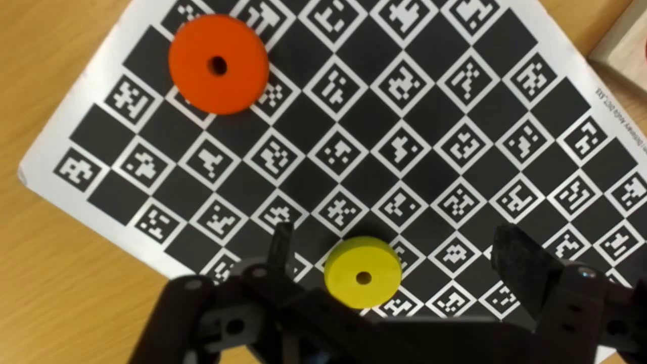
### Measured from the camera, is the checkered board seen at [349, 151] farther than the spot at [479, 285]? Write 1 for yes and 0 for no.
0

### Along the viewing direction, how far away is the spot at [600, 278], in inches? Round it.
About 4 inches.

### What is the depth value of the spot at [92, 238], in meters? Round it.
About 0.20 meters.

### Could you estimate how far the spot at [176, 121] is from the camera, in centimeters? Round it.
About 16 centimeters.

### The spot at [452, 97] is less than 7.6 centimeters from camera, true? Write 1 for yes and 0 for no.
0

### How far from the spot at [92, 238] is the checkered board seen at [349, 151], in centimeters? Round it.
About 14 centimeters.

